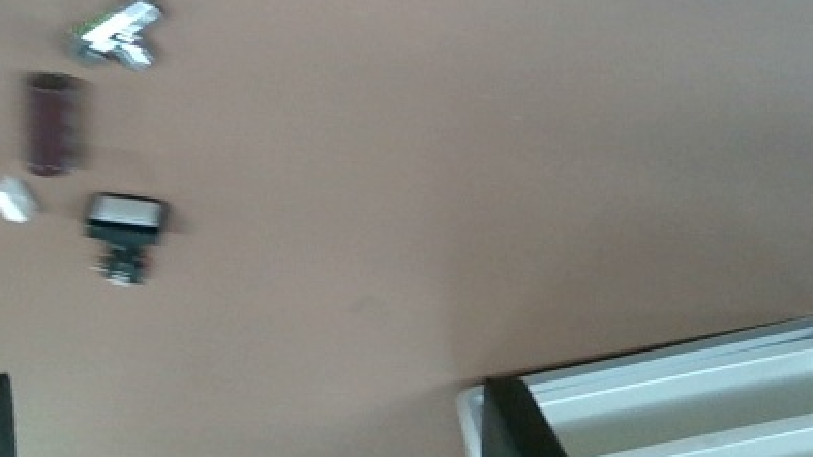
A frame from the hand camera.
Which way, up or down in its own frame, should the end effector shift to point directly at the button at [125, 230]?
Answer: Down.
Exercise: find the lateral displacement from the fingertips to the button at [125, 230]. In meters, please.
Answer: 0.103 m to the left.
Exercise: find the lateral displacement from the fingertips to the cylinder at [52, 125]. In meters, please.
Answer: 0.144 m to the left.
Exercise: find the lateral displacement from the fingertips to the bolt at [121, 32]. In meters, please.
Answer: 0.097 m to the left.
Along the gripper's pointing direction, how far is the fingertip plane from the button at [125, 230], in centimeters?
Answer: 35.5 cm.
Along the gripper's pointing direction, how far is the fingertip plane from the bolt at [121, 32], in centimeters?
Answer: 32.9 cm.
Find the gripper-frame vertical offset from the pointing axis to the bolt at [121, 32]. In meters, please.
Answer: 0.087 m up.
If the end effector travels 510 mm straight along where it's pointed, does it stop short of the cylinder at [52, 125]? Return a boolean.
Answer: False
